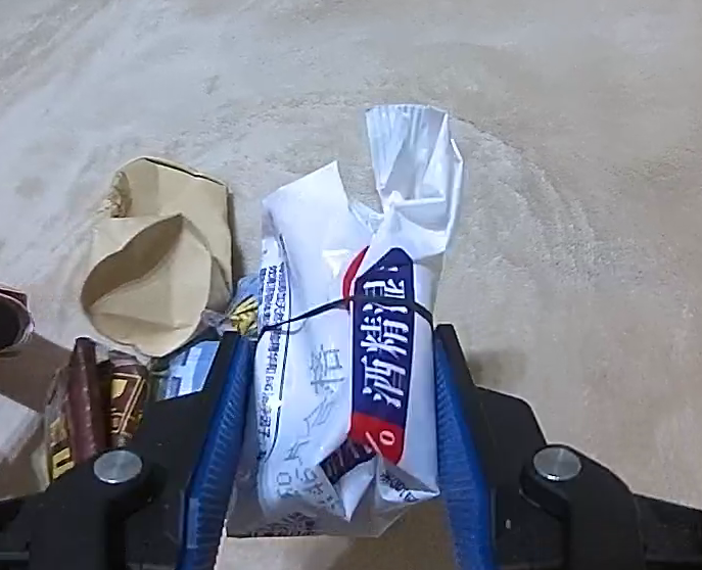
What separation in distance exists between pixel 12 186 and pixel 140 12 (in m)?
0.16

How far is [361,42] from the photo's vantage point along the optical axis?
0.30 meters

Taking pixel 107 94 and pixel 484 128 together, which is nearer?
pixel 484 128

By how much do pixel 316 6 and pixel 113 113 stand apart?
13.8 centimetres

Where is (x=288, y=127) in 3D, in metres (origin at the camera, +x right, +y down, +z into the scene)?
(-0.029, -0.074, 0.287)

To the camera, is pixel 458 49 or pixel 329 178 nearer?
pixel 329 178

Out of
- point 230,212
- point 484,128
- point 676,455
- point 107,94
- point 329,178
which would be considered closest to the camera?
point 329,178

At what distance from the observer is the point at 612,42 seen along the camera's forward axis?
0.786ft

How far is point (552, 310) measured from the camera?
0.634ft

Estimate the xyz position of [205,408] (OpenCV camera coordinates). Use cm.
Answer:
(-2.2, 1.9, 9.5)

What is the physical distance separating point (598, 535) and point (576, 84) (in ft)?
0.69

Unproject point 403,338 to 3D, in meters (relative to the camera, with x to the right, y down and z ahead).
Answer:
(0.009, 0.009, 0.107)

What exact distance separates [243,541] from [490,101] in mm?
192

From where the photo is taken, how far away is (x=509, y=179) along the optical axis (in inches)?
8.86

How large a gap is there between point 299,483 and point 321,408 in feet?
0.04

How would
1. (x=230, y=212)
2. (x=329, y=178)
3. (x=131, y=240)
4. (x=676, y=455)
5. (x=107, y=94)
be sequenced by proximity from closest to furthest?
(x=329, y=178) < (x=676, y=455) < (x=131, y=240) < (x=230, y=212) < (x=107, y=94)

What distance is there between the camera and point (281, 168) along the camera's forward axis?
0.900 ft

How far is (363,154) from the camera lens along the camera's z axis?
26.0cm

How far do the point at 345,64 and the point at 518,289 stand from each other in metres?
0.16

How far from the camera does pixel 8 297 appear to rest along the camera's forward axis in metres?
0.22

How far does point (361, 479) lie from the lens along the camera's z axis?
0.10m

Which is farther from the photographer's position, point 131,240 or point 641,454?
point 131,240

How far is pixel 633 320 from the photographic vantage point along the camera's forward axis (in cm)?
18.1
